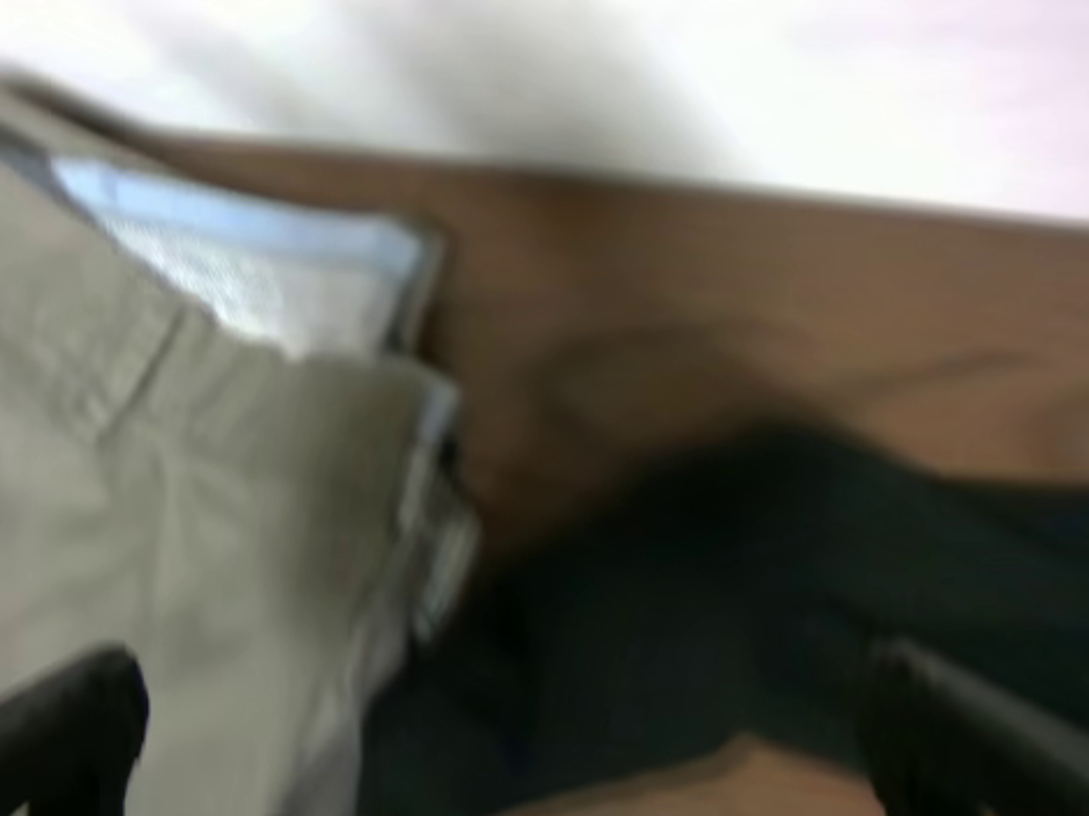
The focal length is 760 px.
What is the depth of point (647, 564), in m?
0.274
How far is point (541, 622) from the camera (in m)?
0.265
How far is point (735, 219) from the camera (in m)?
0.325
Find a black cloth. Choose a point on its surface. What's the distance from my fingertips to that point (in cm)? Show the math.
Where the fingertips would meet: pixel (494, 682), depth ≈ 9.5 cm
Black cloth: pixel (673, 634), depth ≈ 26.6 cm
Ahead = object depth - fingertip depth = 26.6 - 9.5 = 17.1 cm
Right of the fingertips ≈ 6.1 cm
Down from the fingertips ≈ 4.3 cm
Total distance = sqrt(ahead^2 + right^2 + down^2) = sqrt(17.1^2 + 6.1^2 + 4.3^2) = 18.7 cm
